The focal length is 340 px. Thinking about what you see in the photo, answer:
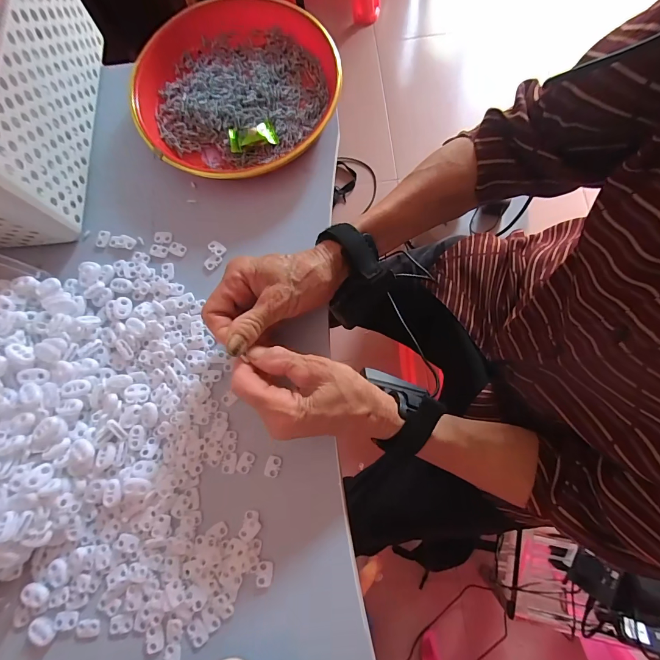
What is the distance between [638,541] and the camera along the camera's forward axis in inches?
8.75

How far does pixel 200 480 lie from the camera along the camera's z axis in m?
0.31

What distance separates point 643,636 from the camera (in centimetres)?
58.7

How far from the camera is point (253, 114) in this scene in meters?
0.38

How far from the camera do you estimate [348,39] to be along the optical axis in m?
1.40

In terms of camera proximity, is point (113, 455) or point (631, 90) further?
point (113, 455)

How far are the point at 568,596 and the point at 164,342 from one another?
0.89 meters

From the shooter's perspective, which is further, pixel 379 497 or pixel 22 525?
pixel 379 497

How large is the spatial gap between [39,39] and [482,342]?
56.5 cm

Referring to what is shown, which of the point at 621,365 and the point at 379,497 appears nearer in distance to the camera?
the point at 621,365

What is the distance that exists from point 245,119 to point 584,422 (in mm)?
441

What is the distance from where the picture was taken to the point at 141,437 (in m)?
0.32

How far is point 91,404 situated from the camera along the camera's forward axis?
1.085ft

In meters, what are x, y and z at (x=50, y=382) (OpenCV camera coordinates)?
(-0.249, 0.047, 0.324)

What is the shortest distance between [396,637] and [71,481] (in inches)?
36.33

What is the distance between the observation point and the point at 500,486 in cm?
28.9

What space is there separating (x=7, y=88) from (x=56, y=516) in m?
0.36

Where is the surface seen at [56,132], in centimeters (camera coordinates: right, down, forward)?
(-26.3, -19.2, 35.1)

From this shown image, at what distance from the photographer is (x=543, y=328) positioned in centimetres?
32.6

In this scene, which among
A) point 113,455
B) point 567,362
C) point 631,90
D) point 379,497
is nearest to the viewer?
point 631,90

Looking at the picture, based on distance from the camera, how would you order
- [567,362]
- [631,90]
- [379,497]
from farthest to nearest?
1. [379,497]
2. [567,362]
3. [631,90]

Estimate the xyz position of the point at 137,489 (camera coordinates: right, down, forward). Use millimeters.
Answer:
(-161, 135, 298)

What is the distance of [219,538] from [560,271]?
1.314 ft
